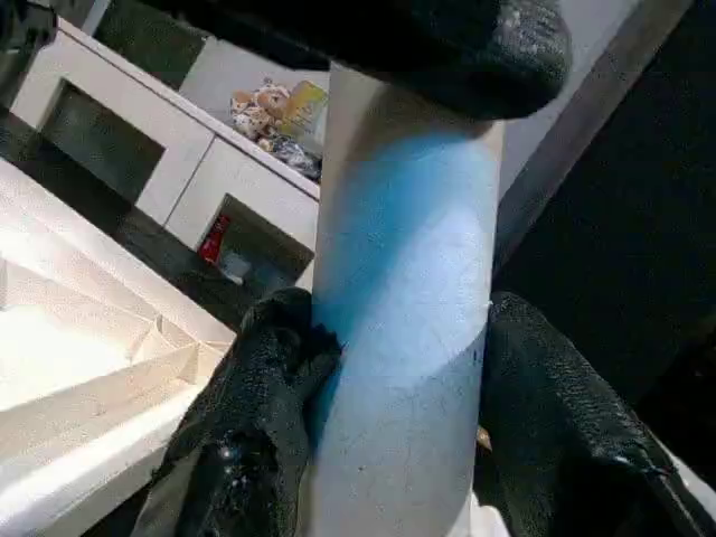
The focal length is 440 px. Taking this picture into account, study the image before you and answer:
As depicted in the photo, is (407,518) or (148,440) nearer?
(407,518)

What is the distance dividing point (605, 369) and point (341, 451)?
719 mm

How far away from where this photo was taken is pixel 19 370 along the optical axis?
244 mm

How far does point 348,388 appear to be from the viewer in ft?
0.279

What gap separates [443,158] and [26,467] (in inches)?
8.37

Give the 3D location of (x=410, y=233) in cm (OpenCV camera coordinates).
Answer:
(1.0, -0.7, 8.6)

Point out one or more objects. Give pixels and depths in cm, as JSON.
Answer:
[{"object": "leg", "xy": [403, 337], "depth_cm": 8.5}]

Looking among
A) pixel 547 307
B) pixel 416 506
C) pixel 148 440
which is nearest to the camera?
pixel 416 506

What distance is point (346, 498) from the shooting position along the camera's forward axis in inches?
3.26

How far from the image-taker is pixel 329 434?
3.34 inches

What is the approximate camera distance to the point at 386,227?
87 mm

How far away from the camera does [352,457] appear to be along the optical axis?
3.27 inches

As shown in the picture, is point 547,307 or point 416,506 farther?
point 547,307

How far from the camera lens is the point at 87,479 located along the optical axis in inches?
7.77

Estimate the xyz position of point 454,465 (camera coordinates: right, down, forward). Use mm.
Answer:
(19, 37, 82)

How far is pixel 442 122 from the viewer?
86mm

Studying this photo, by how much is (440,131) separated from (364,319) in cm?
4.0
